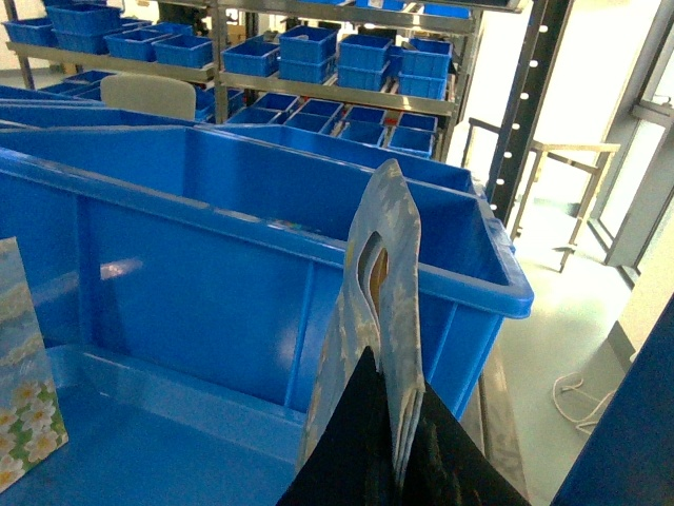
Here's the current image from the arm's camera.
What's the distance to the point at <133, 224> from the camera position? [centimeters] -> The range from the camera to the point at <133, 224> is 31 cm.
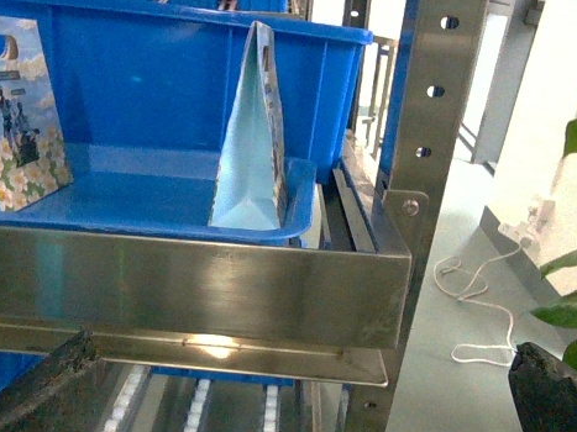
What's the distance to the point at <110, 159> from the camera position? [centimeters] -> The range from the camera to the point at <110, 159> is 55 cm.
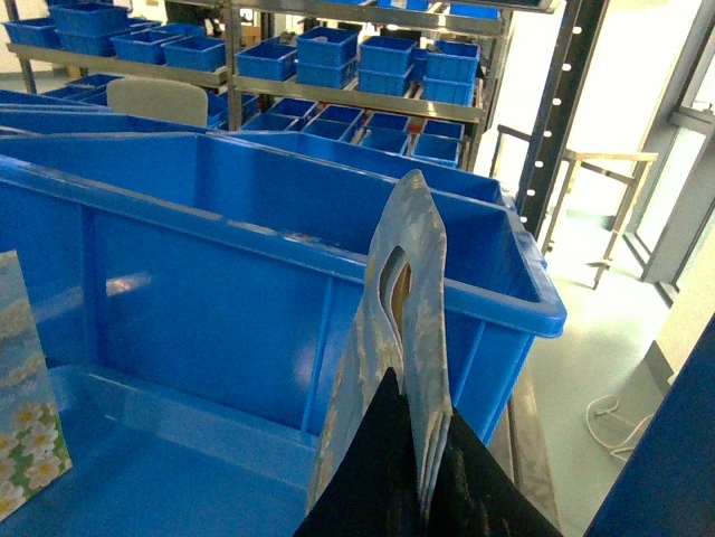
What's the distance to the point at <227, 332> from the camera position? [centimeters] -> The range from the camera to the point at <227, 332> is 32 cm.
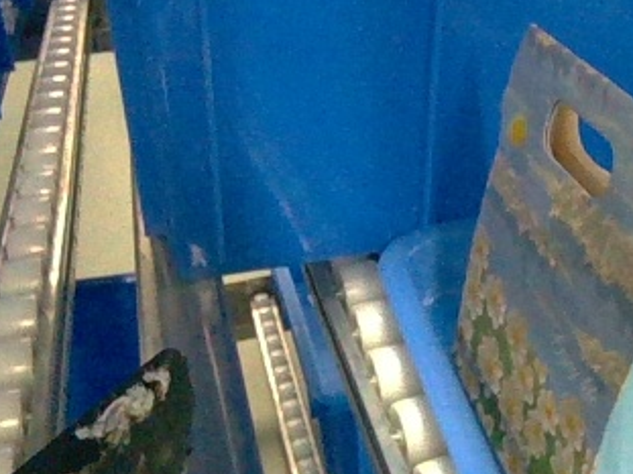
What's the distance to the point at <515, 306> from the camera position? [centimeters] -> The range from the camera to the point at <515, 306> is 30 cm.
